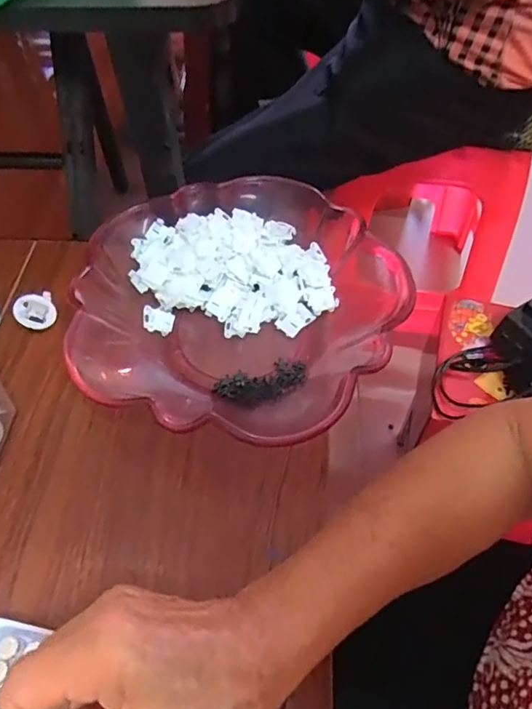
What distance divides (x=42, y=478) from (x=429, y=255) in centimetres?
121.6

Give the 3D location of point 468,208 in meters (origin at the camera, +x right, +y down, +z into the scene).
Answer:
(0.444, -0.321, 1.135)

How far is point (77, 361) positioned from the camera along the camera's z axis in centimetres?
35.2

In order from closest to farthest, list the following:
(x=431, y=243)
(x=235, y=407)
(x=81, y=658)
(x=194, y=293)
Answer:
(x=81, y=658), (x=235, y=407), (x=194, y=293), (x=431, y=243)

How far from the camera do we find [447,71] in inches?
23.12

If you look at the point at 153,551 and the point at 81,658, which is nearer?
the point at 81,658

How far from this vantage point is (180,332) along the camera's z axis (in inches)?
17.04

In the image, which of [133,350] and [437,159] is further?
[437,159]

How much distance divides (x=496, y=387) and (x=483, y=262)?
372 millimetres

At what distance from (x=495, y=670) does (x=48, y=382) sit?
38.2 centimetres

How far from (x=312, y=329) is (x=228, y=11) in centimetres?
23.6

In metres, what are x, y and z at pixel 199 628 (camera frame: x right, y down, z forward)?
(-0.027, 0.112, 0.210)

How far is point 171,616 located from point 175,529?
0.143 metres

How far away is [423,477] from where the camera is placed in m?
0.292

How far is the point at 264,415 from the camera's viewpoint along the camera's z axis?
0.370 metres

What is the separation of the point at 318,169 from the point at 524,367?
36.8cm

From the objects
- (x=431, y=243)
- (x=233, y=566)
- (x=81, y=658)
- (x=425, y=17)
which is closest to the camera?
(x=81, y=658)

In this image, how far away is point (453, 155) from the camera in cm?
71.1

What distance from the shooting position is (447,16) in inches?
22.86

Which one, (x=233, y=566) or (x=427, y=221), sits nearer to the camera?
(x=233, y=566)

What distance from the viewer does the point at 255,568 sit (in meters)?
0.331

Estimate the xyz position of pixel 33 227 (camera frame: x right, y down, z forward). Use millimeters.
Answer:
(-243, -132, 533)

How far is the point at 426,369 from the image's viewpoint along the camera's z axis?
0.989 metres
